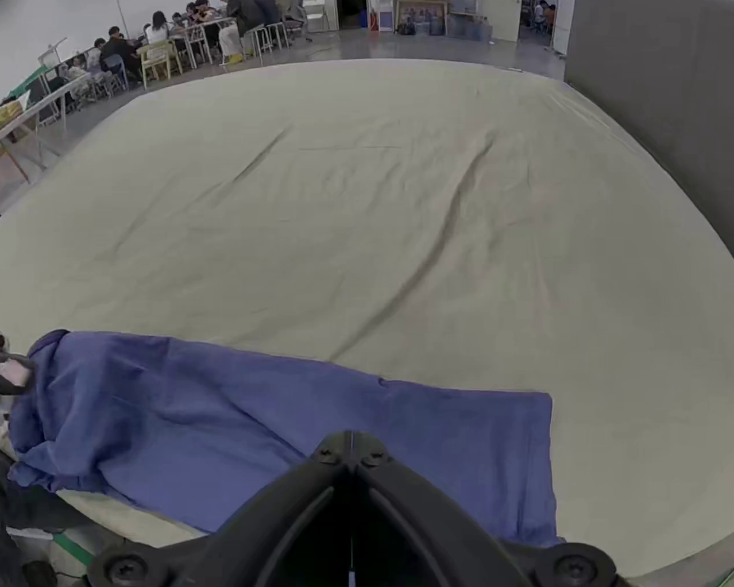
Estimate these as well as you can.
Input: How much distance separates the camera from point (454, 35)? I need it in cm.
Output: 467.5 centimetres
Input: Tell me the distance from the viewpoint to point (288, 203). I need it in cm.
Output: 44.4 centimetres
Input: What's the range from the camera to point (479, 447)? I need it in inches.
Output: 8.7 inches
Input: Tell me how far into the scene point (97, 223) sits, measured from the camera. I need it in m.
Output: 0.465 metres
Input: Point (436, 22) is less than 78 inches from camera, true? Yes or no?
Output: no
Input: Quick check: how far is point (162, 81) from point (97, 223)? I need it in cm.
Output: 553.9 centimetres
